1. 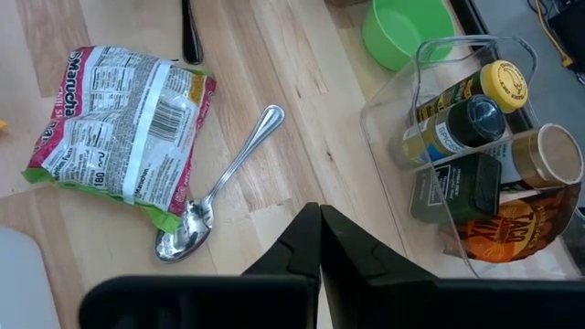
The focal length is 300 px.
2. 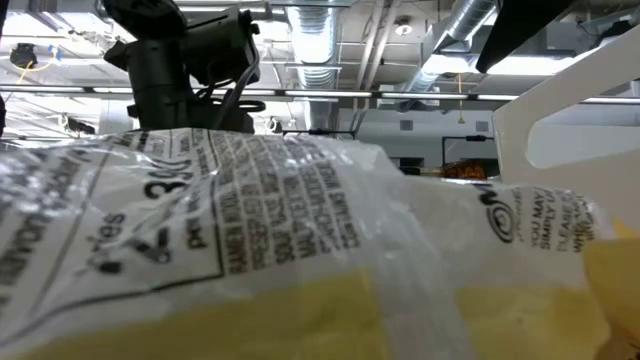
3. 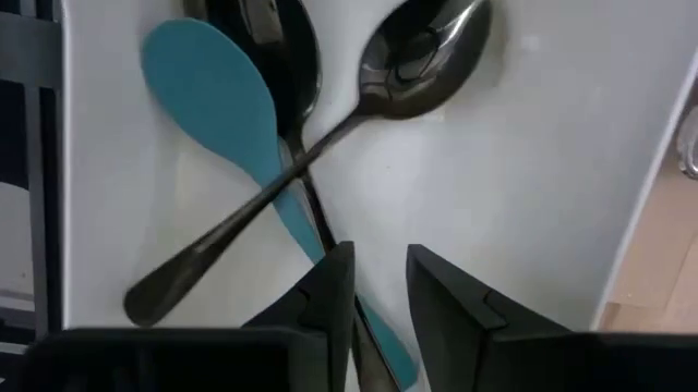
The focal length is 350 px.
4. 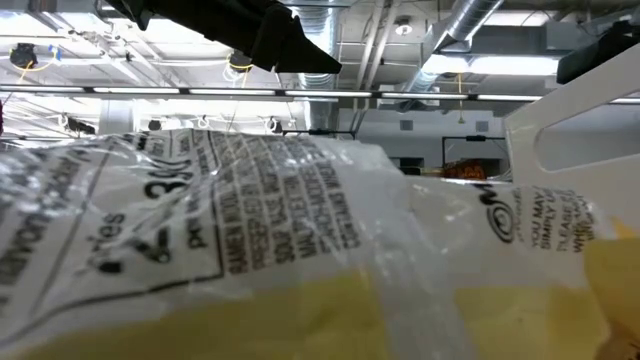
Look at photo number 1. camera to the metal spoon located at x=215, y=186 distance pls Approximately 27.0 cm.
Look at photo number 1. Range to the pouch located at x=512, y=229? I'd say 28.1 cm.
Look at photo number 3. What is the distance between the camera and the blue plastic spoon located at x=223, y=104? Roughly 12.6 cm.
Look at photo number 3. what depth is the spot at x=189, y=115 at It's 12.7 cm away.
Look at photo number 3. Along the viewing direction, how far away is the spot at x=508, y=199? About 15.4 cm from the camera.
